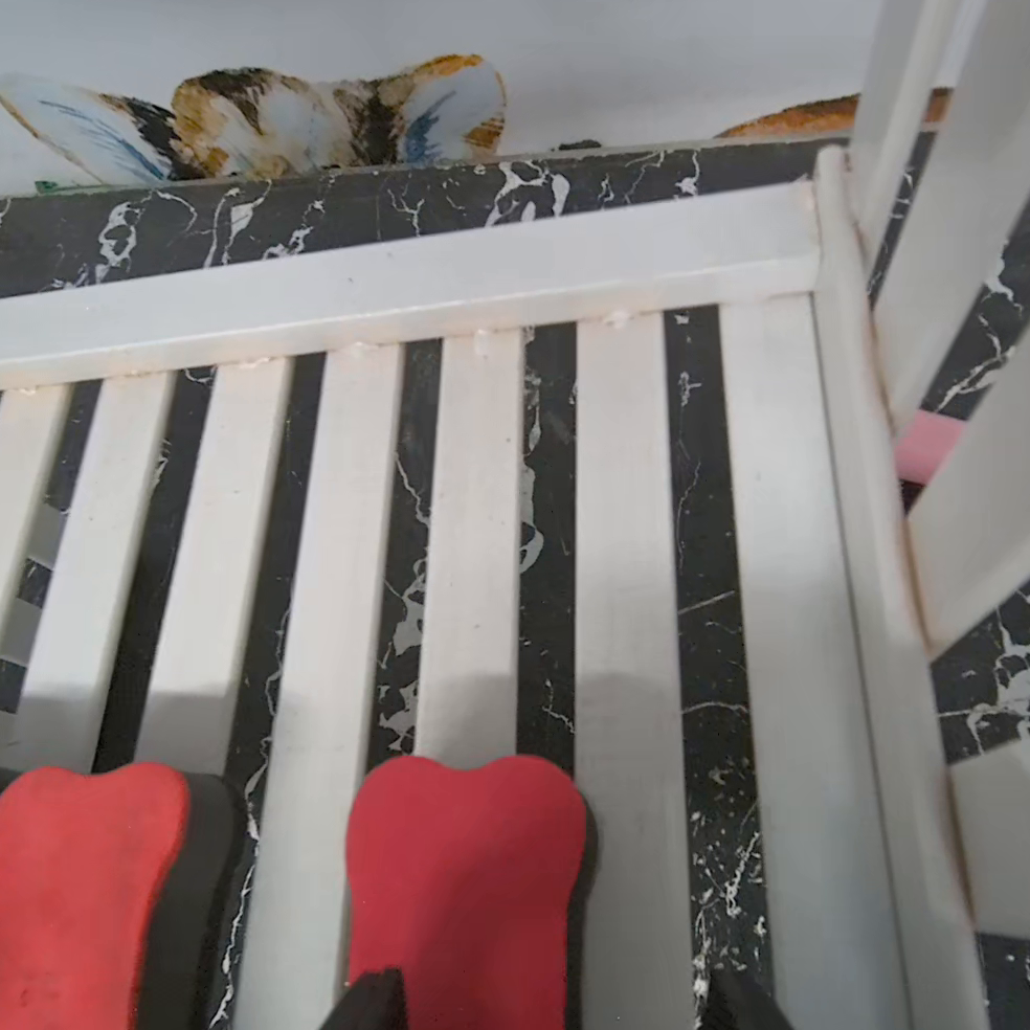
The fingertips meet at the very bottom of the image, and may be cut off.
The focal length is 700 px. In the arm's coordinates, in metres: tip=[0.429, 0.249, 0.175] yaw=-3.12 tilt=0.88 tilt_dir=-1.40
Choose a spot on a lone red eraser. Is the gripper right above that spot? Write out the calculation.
Lone red eraser: pixel (467, 894)
Where the gripper would land: (569, 1001)
Error right in the image ≈ -0.016 m
Error up in the image ≈ 0.013 m
Image right, in the arm's axes = (cos(yaw), sin(yaw)) = (cos(-3.12), sin(-3.12)) = (-1.000, -0.022)
Image up, in the arm's axes = (-sin(yaw), cos(yaw)) = (0.022, -1.000)
Move = error right × image right + error up × image up = -0.016 × (-1.000, -0.022) + 0.013 × (0.022, -1.000) = (0.016, -0.013) m
Target = tip + move = (0.429, 0.249) + (0.016, -0.013) = (0.445, 0.236) m
Length of the move = √(0.016² + (-0.013)²) = 0.021 m
Lined up (within 0.02 m)? 0.021 ≥ 0.02, so no
